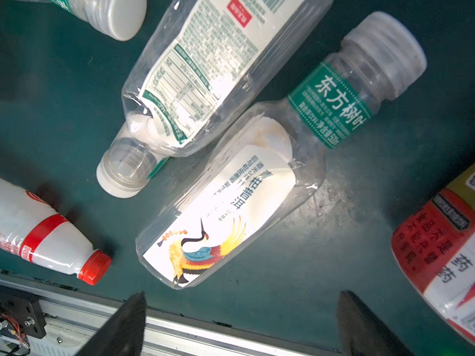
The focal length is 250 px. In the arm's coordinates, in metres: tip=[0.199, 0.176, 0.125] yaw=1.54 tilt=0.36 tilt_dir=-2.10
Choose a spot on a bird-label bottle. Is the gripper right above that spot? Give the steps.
Bird-label bottle: at (263, 174)
Where the gripper would land: (265, 224)
Error right in the image ≈ -0.001 m
Error up in the image ≈ 0.032 m
Image right, in the arm's axes = (cos(yaw), sin(yaw)) = (cos(1.54), sin(1.54)) = (0.031, 1.000)
Image up, in the arm's axes = (-sin(yaw), cos(yaw)) = (-1.000, 0.031)
Move = error right * image right + error up * image up = -0.001 * (0.031, 1.000) + 0.032 * (-1.000, 0.031) = (-0.032, 0.000) m
New position = tip + move = (0.199, 0.176) + (-0.032, 0.000) = (0.167, 0.176) m
Distance to move = sqrt((-0.032)^2 + 0.000^2) = 0.032 m
Lined up (within 0.02 m)? 0.032 >= 0.02, so no
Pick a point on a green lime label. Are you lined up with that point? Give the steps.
Green lime label: at (324, 99)
Where the gripper would land: (265, 224)
Error right in the image ≈ 0.027 m
Error up in the image ≈ 0.069 m
Image right, in the arm's axes = (cos(yaw), sin(yaw)) = (cos(1.54), sin(1.54)) = (0.031, 1.000)
Image up, in the arm's axes = (-sin(yaw), cos(yaw)) = (-1.000, 0.031)
Move = error right * image right + error up * image up = 0.027 * (0.031, 1.000) + 0.069 * (-1.000, 0.031) = (-0.068, 0.029) m
New position = tip + move = (0.199, 0.176) + (-0.068, 0.029) = (0.131, 0.205) m
Distance to move = sqrt((-0.068)^2 + 0.029^2) = 0.074 m
Lined up (within 0.02 m)? 0.074 >= 0.02, so no
